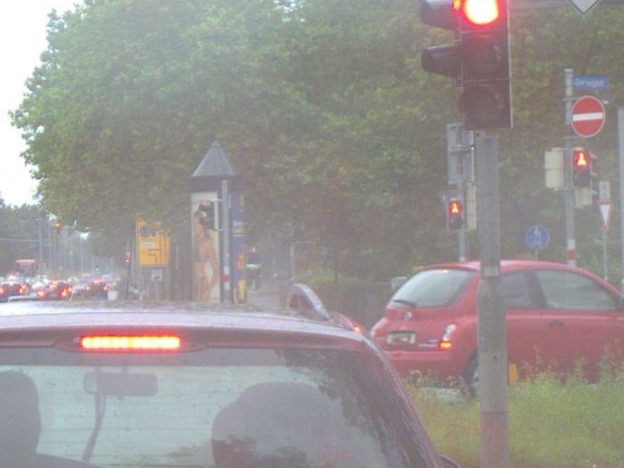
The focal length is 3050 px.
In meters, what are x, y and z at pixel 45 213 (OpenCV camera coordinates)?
(-0.54, -0.04, 6.13)

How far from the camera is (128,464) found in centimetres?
606

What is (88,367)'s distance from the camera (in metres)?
6.22

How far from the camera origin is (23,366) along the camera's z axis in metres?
6.22

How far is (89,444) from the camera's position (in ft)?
20.1

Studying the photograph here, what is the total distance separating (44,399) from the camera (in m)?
6.10

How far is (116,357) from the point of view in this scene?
623 centimetres

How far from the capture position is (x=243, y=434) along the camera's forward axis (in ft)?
20.2

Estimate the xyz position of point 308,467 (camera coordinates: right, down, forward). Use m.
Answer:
(-0.01, 0.47, 6.15)

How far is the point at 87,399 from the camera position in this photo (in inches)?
239

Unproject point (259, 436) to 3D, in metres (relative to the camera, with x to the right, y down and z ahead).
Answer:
(-0.10, 0.40, 6.13)

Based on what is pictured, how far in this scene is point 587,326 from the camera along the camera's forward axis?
32.5 metres
